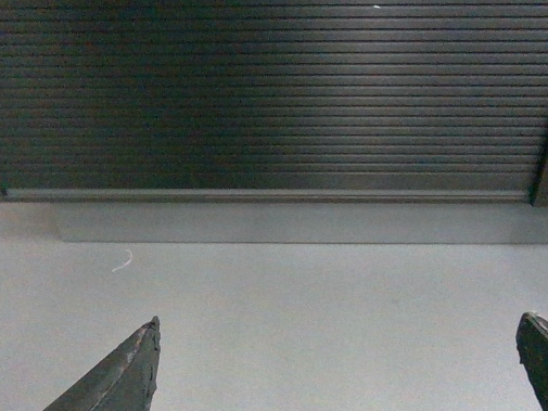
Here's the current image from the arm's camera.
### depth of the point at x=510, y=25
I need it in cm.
Roughly 86.4cm.

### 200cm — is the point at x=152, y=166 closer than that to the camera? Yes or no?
Yes.

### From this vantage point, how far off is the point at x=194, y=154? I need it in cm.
Close to 103.3cm.

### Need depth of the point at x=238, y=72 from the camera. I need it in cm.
About 94.5cm.

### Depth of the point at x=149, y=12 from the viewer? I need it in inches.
Its depth is about 35.6in.

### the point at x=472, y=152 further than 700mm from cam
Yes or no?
Yes.

